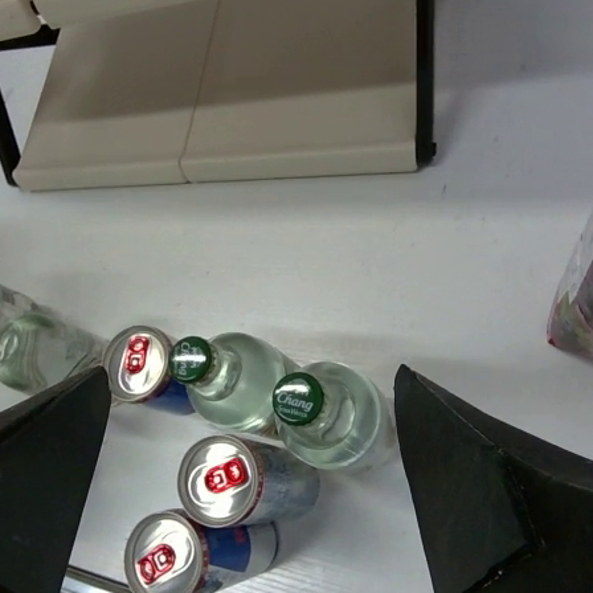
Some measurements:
how wide would u say the slim can at x=234, y=482 is
Measure in cm. Return JSON.
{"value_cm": 4.6}
I need to know which of the green-capped bottle at x=35, y=351 and the slim can at x=234, y=482 is farther from the camera. Return JSON.
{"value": "green-capped bottle"}
